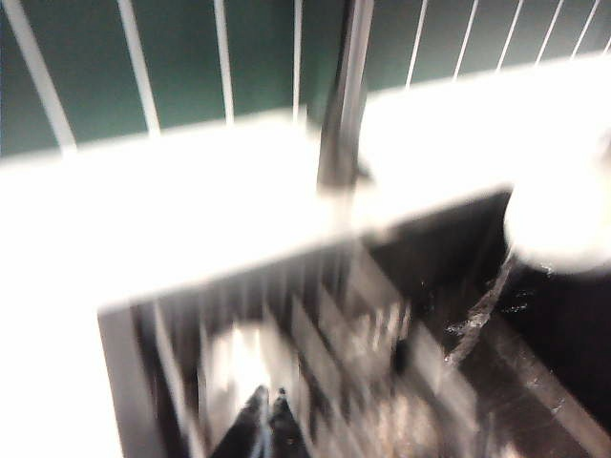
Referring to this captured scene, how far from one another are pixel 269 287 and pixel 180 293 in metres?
0.08

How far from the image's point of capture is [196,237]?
437 mm

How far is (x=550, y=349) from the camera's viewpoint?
0.54m

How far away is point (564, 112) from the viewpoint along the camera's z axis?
2.281 feet

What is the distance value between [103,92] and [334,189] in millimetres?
238

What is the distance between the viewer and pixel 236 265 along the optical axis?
403 millimetres

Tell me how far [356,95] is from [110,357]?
30.4 centimetres

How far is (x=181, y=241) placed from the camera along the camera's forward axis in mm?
431

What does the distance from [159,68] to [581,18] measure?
0.57 metres

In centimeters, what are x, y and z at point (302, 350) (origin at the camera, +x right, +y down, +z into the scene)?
(-1.1, 11.9, 42.6)

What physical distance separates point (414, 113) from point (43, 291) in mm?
461

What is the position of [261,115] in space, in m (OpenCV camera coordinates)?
(-0.057, -0.125, 0.472)

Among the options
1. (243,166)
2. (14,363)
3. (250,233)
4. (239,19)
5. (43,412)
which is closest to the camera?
(43,412)

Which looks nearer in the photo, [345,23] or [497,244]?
[345,23]

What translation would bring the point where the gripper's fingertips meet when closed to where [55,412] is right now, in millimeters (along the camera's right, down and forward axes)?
(-168, 88, 203)

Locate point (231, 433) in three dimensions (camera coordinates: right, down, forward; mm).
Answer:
(-15, 38, 80)

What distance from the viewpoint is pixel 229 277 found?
0.39 meters

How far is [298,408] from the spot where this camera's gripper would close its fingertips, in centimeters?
30.8

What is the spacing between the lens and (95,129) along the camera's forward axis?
1.314 feet

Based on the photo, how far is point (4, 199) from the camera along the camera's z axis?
401 millimetres

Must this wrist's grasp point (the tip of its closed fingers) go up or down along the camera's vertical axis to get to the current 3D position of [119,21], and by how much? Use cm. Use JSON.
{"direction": "up", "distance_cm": 20.7}

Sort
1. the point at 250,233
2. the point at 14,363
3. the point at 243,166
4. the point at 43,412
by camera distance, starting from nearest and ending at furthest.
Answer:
the point at 43,412 < the point at 14,363 < the point at 250,233 < the point at 243,166

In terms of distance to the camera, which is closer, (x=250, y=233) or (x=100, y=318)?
(x=100, y=318)

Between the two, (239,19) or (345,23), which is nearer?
(345,23)

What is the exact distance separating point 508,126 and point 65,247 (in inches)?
23.75

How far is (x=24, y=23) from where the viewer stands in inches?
12.71

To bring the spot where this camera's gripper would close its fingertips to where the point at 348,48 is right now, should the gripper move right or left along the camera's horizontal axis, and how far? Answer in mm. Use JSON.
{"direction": "right", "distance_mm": 40}
